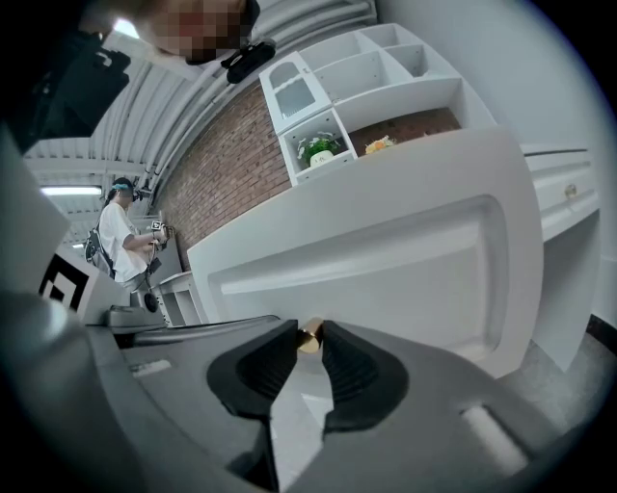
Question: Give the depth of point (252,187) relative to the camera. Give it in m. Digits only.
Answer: 1.089

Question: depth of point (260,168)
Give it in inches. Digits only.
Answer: 40.8

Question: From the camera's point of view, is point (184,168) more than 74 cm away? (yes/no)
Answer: Yes

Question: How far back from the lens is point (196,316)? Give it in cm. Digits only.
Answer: 75.2

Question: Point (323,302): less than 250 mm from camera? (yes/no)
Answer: Yes

